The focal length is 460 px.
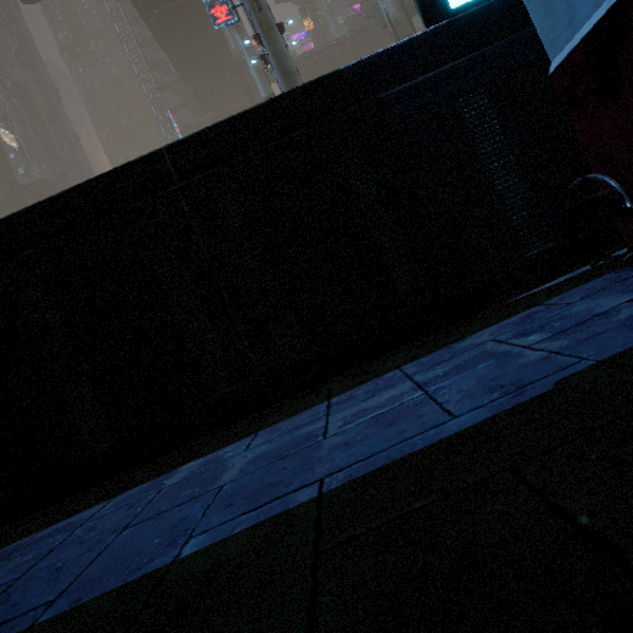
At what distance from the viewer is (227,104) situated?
2181 inches

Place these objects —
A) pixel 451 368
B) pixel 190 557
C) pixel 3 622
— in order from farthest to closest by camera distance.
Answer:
pixel 451 368 > pixel 3 622 > pixel 190 557

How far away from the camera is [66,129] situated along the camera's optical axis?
218ft

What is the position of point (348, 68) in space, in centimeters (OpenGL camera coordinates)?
(23, 178, -325)

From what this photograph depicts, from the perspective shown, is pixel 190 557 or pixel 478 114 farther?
pixel 478 114

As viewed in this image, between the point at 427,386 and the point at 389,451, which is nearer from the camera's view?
the point at 389,451

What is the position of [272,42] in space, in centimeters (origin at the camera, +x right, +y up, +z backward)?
(-156, 985, -1644)

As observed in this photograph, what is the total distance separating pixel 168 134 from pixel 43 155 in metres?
15.6

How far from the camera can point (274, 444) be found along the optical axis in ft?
6.67

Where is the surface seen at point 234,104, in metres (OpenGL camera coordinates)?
(-10.02, 26.34, -57.11)

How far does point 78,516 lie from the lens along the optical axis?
8.14 feet

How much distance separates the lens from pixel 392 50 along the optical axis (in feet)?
10.6

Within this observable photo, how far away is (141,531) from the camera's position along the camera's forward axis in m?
1.64

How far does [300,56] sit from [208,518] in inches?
2214

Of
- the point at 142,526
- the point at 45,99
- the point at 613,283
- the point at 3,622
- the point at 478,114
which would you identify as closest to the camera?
the point at 3,622

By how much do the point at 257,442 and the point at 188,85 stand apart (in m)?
56.6

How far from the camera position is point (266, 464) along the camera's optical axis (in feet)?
5.79

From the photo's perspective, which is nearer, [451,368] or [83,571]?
[83,571]

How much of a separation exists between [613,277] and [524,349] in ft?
3.16

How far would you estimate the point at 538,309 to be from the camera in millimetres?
2311

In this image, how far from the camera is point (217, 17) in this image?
56.0ft

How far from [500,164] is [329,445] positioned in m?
2.40

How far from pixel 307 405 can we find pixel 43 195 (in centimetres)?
6638
